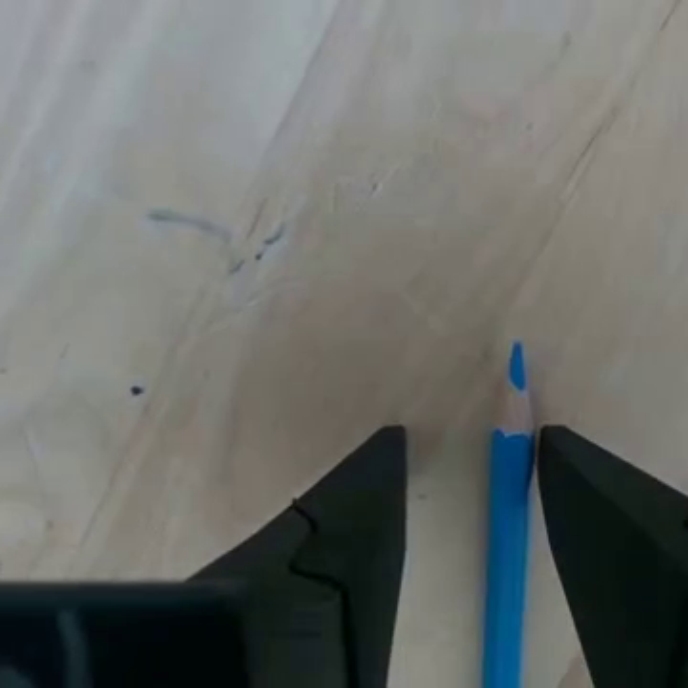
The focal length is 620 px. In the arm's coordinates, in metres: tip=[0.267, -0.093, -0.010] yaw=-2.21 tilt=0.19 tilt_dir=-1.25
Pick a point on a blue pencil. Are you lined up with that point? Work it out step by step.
Blue pencil: at (513, 450)
Spot straight below the gripper: (474, 458)
Gap right in the image ≈ 0.007 m
Gap up in the image ≈ 0.001 m
Image right, in the arm's axes = (cos(yaw), sin(yaw)) = (cos(-2.21), sin(-2.21)) = (-0.597, -0.803)
Image up, in the arm's axes = (-sin(yaw), cos(yaw)) = (0.803, -0.597)
Move = gap right × image right + gap up × image up = 0.007 × (-0.597, -0.803) + 0.001 × (0.803, -0.597) = (-0.003, -0.006) m
New position = tip + move = (0.267, -0.093) + (-0.003, -0.006) = (0.264, -0.099) m
Length of the move = √((-0.003)² + (-0.006)²) = 0.007 m
Lined up (within 0.02 m)? 0.007 < 0.02, so yes
